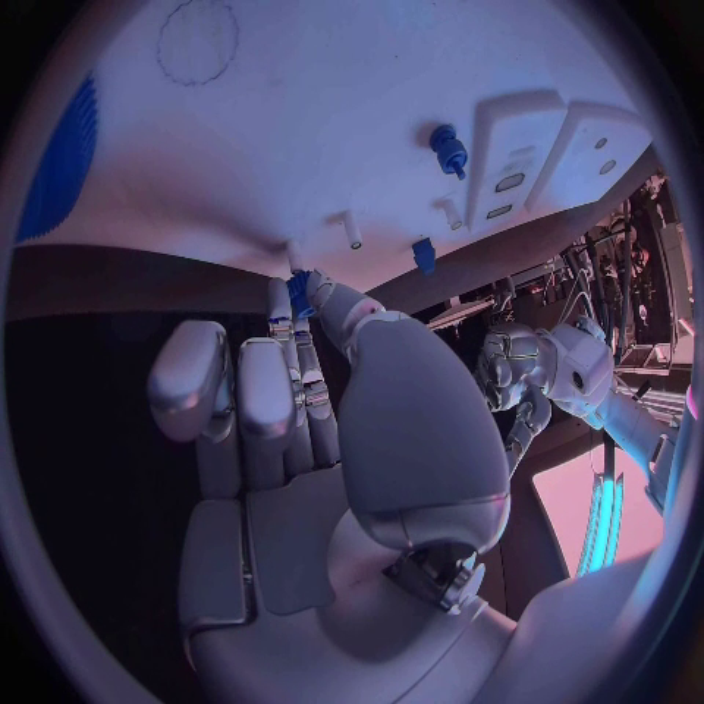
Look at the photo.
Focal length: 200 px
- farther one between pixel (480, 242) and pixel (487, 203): pixel (480, 242)
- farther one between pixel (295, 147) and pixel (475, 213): pixel (475, 213)
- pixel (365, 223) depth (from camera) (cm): 13.2
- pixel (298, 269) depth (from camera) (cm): 12.0
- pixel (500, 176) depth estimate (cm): 8.7
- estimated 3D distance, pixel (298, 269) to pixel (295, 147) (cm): 6.2
